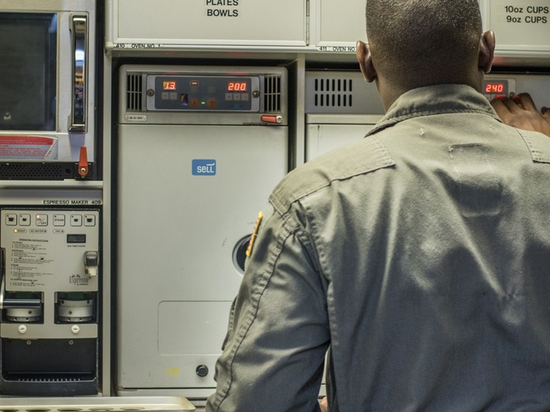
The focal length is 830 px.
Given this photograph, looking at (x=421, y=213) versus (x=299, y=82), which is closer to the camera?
(x=421, y=213)

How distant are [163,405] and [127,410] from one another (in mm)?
107

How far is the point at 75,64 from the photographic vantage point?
8.43ft

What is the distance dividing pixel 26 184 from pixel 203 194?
1.81 ft

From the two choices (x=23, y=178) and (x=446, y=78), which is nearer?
(x=446, y=78)

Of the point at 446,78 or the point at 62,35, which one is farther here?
the point at 62,35

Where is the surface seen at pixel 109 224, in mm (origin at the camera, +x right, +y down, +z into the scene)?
(-527, 59, 2652)

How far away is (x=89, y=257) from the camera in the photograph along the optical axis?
259cm

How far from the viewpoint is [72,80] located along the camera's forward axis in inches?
102

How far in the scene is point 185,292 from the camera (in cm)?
265

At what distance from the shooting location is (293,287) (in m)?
1.23

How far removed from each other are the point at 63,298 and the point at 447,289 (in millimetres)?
1684

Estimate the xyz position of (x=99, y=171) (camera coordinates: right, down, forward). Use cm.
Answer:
(-56, -11, 265)

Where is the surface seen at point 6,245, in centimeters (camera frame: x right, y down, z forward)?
(-84, 12, 260)

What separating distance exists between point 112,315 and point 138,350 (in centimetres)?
16

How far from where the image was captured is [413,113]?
1337 millimetres

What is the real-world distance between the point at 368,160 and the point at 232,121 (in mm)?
1428

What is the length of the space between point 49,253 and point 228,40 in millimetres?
866

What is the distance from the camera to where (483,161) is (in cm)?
128

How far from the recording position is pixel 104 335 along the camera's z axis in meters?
2.65

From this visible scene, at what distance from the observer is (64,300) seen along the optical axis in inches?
103
